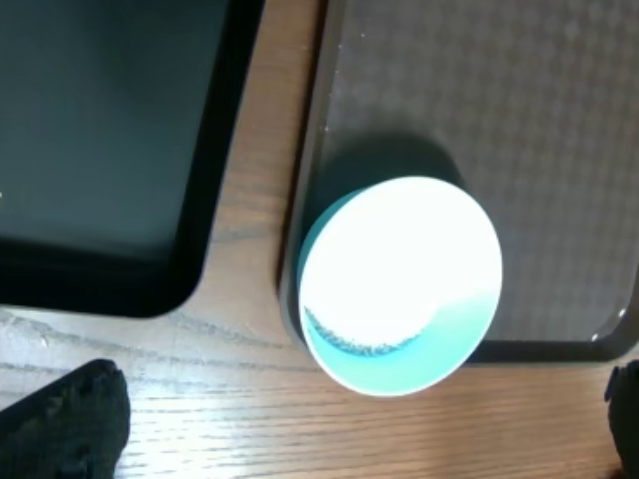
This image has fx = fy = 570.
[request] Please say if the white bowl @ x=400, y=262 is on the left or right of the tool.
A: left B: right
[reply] B
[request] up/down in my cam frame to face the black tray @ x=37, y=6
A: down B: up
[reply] B
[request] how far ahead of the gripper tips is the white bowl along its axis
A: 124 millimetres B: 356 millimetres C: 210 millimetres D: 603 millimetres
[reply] C
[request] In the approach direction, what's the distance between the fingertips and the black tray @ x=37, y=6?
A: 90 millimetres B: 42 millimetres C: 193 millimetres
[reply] C
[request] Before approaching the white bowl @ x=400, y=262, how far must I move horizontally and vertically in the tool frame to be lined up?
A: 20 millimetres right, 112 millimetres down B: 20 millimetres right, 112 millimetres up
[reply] A
